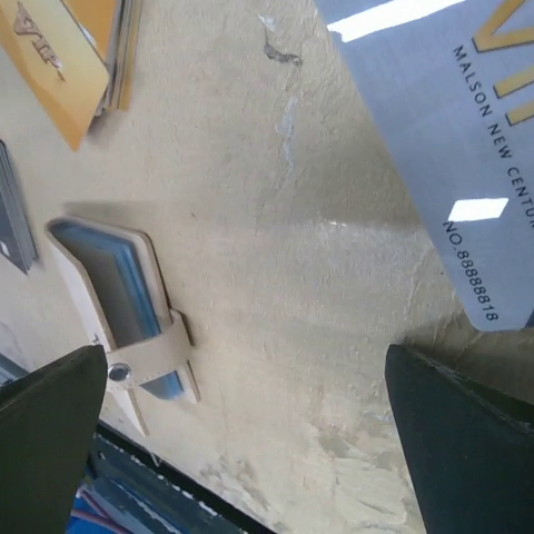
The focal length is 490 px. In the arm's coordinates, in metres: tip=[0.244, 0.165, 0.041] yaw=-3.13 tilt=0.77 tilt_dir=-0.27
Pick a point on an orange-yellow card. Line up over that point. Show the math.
Orange-yellow card: pixel (55, 58)
Going straight down, the gripper lands at: (310, 306)
Offset right in the picture ≈ -0.114 m
Offset up in the picture ≈ 0.068 m
Picture right, in the arm's axes = (cos(yaw), sin(yaw)) = (cos(-3.13), sin(-3.13)) = (-1.000, -0.012)
Picture up, in the arm's axes = (-sin(yaw), cos(yaw)) = (0.012, -1.000)
Move = offset right * picture right + offset up * picture up = -0.114 * (-1.000, -0.012) + 0.068 * (0.012, -1.000) = (0.115, -0.067) m
Target = tip + move = (0.244, 0.165) + (0.115, -0.067) = (0.359, 0.098) m
Length of the move = sqrt(0.115^2 + (-0.067)^2) = 0.133 m
Already lined up (within 0.02 m)? 0.133 >= 0.02, so no
